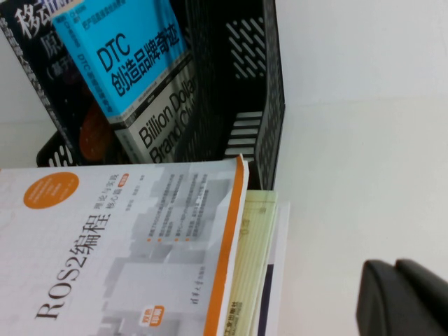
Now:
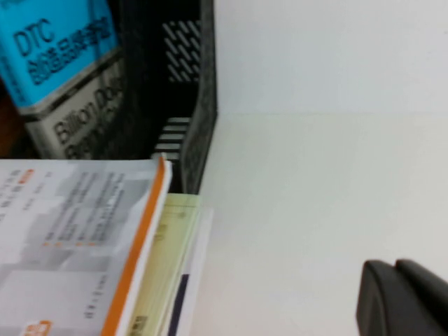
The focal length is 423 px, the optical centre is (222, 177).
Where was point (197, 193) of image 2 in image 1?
[272, 187]
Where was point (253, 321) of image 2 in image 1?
[335, 306]
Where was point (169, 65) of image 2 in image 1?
[234, 63]
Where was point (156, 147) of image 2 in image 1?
[229, 143]
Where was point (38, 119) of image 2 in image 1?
[125, 127]
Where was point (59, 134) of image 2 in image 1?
[143, 138]
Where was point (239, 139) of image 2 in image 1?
[306, 130]
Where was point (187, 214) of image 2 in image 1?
[267, 209]
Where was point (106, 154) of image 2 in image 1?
[186, 154]
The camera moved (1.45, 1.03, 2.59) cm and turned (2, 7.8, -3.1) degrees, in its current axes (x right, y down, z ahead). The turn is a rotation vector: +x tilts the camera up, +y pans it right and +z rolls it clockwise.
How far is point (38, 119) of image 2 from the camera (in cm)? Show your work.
In image 1: (125, 127)
Lens distortion: small
Without the rotation = (125, 127) rotated by (-2, -7.8, 3.1) degrees = (65, 133)
Shift in x = 65 - 38 = 27 px
Pixels from centre = 65 - 222 = -157 px
Depth = (focal length * move right - pixels from centre * move ahead) / shift = (423 * 1.45 - (-157) * 2.59) / 27 = (613.35 - (-406.63)) / 27 = 1019.98 / 27 = 37.8 cm
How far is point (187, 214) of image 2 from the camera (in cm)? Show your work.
In image 1: (267, 209)
Lens distortion: small
Without the rotation = (267, 209) rotated by (-2, -7.8, 3.1) degrees = (207, 225)
Shift in x = 207 - 187 = 20 px
Pixels from centre = 207 - 222 = -15 px
Depth = (focal length * move right - pixels from centre * move ahead) / shift = (423 * 1.45 - (-15) * 2.59) / 20 = (613.35 - (-38.85)) / 20 = 652.2 / 20 = 32.6 cm
